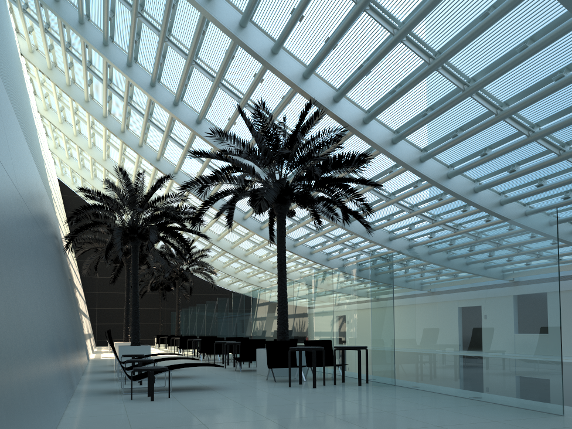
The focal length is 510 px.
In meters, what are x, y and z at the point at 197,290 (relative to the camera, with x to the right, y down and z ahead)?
(-7.42, 6.34, 42.26)

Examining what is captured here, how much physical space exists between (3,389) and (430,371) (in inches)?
280

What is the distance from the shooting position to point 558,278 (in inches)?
254

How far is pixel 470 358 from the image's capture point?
7.75 meters

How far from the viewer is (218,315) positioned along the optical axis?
903 inches

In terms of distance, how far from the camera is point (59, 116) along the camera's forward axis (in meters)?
28.4

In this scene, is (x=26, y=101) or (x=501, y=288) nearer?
(x=501, y=288)

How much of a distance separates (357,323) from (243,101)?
803 cm

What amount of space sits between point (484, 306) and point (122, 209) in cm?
1358

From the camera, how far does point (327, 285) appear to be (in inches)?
500

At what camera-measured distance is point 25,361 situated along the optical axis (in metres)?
4.59

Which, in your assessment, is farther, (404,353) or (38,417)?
(404,353)

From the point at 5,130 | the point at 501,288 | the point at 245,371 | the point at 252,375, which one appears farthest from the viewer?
the point at 245,371

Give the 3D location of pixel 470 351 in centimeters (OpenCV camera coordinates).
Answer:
(290, 213, 779)

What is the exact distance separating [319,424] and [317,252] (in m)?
20.5

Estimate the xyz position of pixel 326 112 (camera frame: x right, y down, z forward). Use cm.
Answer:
(104, -258, 1390)

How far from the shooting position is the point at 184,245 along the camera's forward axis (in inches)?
694

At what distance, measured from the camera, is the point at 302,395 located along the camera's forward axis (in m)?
8.22

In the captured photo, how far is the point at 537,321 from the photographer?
21.8 feet

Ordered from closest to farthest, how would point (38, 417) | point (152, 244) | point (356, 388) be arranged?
point (38, 417)
point (356, 388)
point (152, 244)

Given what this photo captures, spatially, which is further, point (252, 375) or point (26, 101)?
point (26, 101)

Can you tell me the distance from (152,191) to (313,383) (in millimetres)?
10038

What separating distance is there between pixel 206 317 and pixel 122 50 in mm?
12763
